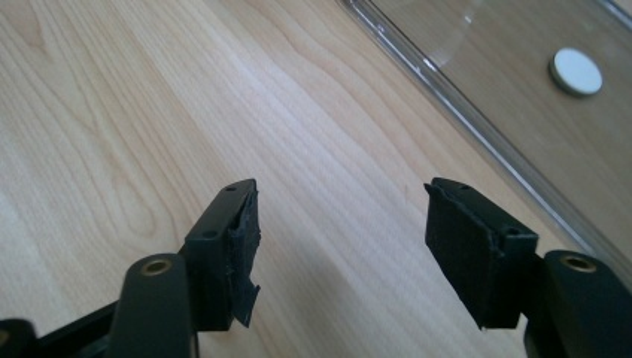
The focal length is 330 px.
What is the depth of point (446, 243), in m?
0.09
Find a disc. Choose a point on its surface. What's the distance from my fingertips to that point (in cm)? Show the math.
Where the fingertips would meet: pixel (341, 197), depth ≈ 11.2 cm
Disc: pixel (576, 72), depth ≈ 21.5 cm
Forward = object depth - fingertip depth = 21.5 - 11.2 = 10.3 cm
Right of the fingertips ≈ 16.6 cm
Down from the fingertips ≈ -7.8 cm
Distance = √(forward² + right² + down²) = √(10.3² + 16.6² + (-7.8)²) = 21.0 cm
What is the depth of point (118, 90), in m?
0.15
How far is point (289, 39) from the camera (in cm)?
18.4
